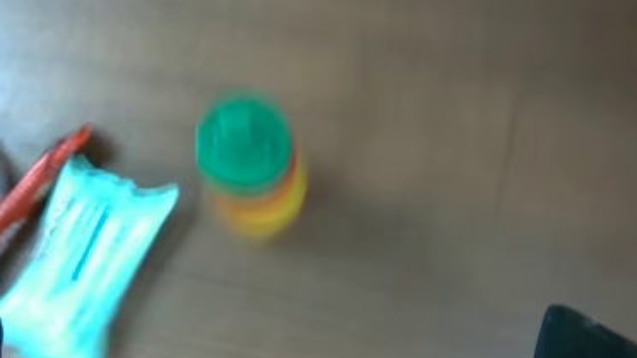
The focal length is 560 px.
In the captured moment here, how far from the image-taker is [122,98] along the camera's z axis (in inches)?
15.10

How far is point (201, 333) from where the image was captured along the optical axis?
36.2cm

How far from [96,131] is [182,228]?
3.67 inches

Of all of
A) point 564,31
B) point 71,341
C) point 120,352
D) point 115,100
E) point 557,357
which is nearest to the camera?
point 557,357

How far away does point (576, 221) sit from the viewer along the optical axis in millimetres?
388

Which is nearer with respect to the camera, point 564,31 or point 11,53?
point 11,53

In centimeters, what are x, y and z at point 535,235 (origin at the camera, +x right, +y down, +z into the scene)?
(14.2, 3.6, 38.5)

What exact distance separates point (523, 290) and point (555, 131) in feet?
0.365

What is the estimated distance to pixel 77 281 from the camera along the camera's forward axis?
32.8 centimetres

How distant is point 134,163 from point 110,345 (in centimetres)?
11.9

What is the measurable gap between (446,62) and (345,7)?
83 millimetres

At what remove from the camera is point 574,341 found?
0.295 feet

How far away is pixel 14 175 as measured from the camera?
1.215 ft

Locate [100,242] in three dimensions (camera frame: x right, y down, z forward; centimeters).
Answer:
(-13.4, 3.9, 33.3)

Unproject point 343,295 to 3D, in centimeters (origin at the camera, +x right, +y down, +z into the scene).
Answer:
(1.5, 7.5, 37.1)

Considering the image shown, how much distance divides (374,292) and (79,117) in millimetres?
236

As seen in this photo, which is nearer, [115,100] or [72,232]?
[72,232]

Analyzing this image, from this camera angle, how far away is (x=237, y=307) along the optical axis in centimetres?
36.6

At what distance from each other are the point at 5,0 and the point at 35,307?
0.232m

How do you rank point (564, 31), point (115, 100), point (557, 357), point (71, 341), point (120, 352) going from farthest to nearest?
point (564, 31) > point (115, 100) > point (120, 352) > point (71, 341) > point (557, 357)

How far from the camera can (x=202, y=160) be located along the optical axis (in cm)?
23.0

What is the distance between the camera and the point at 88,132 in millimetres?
377
